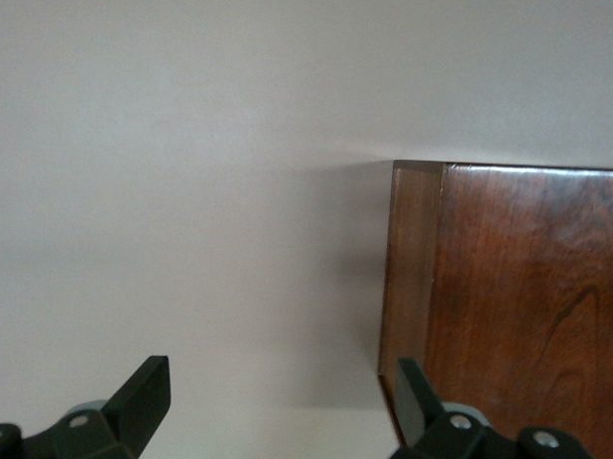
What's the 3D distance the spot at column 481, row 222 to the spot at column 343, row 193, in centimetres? 24.0 cm
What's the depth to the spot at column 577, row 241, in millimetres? 364 mm
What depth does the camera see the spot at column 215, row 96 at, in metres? 0.544 m
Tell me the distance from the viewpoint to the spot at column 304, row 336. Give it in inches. 24.1 in
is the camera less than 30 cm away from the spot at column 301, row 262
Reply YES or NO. NO
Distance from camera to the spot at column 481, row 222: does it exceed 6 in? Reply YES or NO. YES
